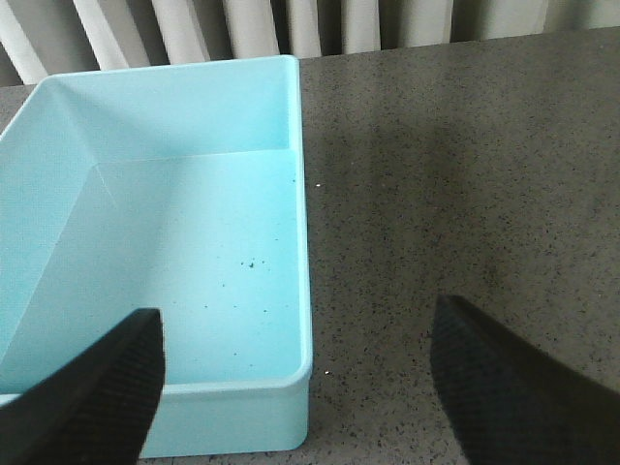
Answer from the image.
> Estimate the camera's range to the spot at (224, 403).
Maybe 22.5 centimeters.
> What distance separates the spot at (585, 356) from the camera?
31.9 centimeters, roughly.
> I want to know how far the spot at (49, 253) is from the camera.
Roughly 41.7 centimeters.
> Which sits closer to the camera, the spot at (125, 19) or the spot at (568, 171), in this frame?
That would be the spot at (568, 171).
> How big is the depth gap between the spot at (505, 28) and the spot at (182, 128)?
The spot at (505, 28) sits 16.0 centimeters further back.
